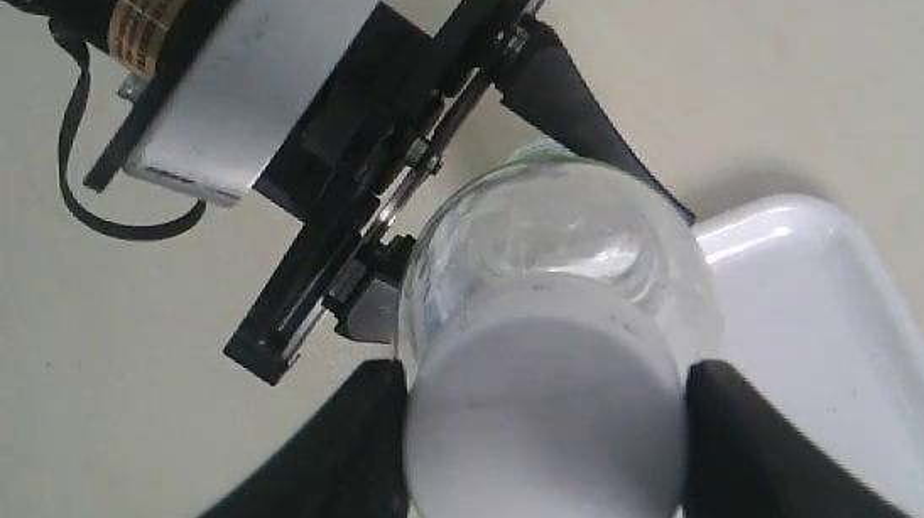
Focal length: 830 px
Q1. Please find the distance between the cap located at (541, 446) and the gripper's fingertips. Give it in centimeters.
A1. 2.2 cm

